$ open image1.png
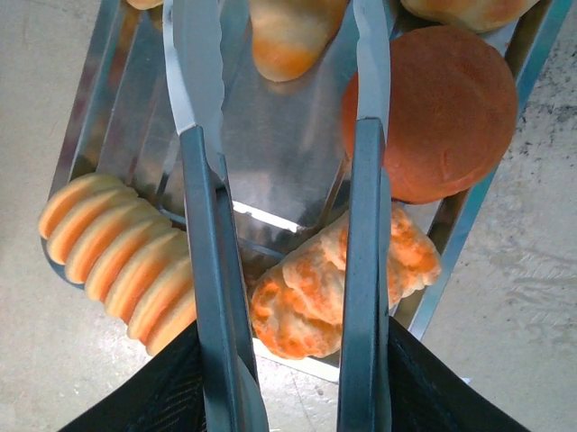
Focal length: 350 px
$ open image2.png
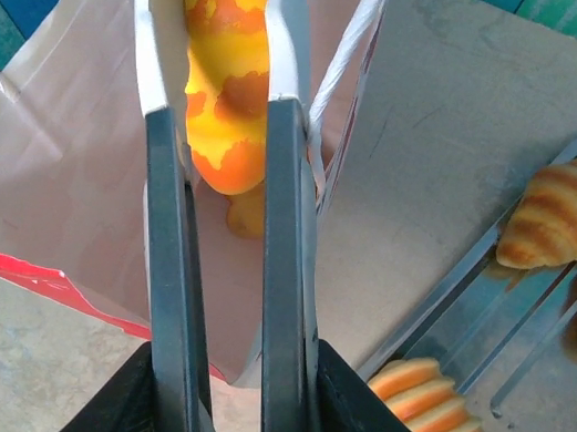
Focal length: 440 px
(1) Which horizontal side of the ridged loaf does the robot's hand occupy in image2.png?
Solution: Left.
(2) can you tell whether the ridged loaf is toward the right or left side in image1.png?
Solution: Left.
